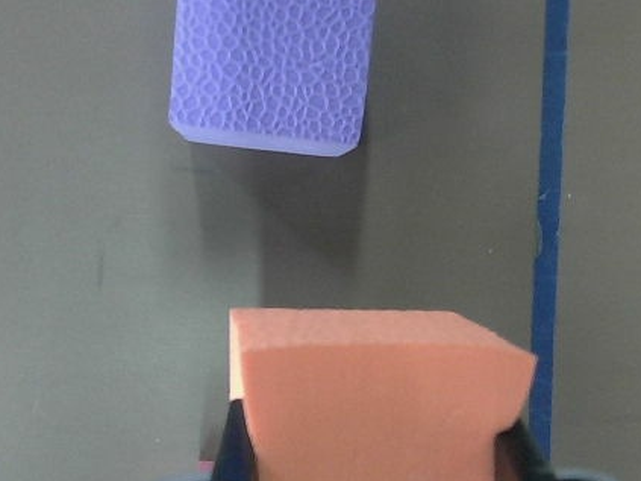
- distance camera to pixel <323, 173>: 28 centimeters
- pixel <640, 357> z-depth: 30 centimeters
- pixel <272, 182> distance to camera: 28 centimeters
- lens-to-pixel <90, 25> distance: 27 centimeters
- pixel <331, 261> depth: 29 centimeters
